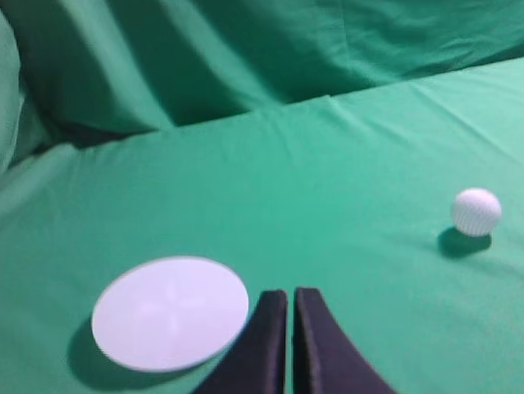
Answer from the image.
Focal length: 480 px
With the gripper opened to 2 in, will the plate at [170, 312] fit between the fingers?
No

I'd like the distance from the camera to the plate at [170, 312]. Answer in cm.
The camera is 37.3 cm from the plate at [170, 312].

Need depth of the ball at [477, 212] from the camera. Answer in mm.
I'd say 393 mm.

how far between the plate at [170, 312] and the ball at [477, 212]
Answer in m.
roughly 0.259 m

